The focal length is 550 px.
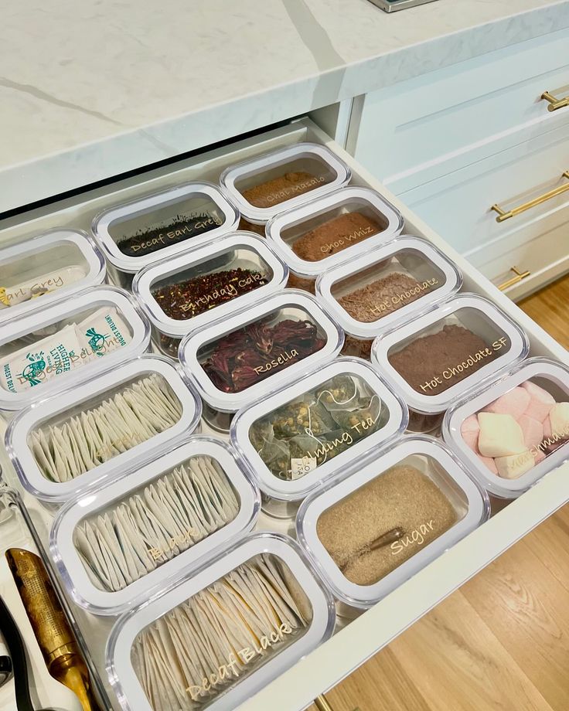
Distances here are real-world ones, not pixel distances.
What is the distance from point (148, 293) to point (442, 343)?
0.36 metres

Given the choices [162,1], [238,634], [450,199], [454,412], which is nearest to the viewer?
[238,634]

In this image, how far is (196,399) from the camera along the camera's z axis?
1.94ft

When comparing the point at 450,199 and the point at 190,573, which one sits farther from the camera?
the point at 450,199

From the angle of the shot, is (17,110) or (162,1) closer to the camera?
(17,110)

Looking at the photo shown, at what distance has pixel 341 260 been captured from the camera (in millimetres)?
716

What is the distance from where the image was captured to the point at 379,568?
52 centimetres

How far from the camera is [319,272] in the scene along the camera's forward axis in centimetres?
70

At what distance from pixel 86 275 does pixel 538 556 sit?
1.15 meters

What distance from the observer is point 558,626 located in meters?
1.15

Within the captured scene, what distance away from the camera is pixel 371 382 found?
62cm

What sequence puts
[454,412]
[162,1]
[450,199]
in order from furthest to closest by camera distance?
[450,199] > [162,1] > [454,412]

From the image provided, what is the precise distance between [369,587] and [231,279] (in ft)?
1.30

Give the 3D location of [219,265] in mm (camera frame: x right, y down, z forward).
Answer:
(-86, -118, 727)

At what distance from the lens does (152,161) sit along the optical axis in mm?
681

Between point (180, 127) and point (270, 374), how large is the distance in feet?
1.04

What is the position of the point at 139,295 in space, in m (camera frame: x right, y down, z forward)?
(-0.17, -0.07, 0.67)

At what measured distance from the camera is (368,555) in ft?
1.75

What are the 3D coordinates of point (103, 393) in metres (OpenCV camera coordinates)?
(-0.20, 0.04, 0.61)

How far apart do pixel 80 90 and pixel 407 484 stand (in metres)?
0.60

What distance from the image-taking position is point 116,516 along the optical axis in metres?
0.53

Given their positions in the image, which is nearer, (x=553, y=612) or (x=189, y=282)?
(x=189, y=282)

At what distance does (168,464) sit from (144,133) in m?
0.38
